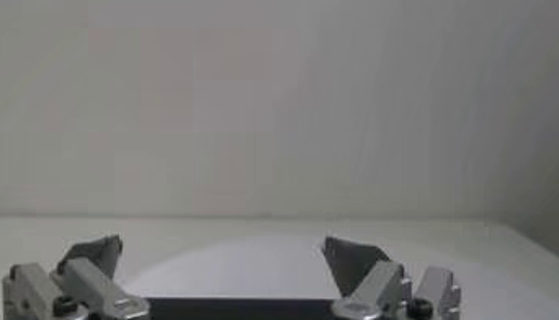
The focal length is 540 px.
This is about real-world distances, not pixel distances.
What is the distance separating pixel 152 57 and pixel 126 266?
266 mm

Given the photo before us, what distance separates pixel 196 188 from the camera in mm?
681

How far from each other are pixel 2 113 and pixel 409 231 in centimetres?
52.4

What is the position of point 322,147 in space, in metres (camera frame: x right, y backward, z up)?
(0.051, -0.683, 0.016)

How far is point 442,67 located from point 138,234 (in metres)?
0.414

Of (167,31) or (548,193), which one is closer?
(167,31)

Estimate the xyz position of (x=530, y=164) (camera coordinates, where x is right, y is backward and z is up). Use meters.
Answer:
(0.302, -0.708, -0.003)

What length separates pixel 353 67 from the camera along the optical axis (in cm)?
66.7

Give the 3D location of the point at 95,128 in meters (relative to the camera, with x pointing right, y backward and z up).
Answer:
(-0.235, -0.656, 0.040)

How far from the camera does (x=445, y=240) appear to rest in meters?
0.627

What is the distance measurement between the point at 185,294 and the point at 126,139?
29.7 centimetres

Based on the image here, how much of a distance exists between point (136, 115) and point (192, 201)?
0.131m

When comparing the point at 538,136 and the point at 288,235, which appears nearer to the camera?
the point at 288,235

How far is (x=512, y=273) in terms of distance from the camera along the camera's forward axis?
0.541 m

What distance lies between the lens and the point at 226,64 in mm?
654

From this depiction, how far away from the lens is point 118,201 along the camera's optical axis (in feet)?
2.218

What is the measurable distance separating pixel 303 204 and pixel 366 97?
0.511ft

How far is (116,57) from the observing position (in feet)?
2.105

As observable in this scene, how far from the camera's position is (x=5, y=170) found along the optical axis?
25.85 inches

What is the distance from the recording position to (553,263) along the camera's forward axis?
1.860ft
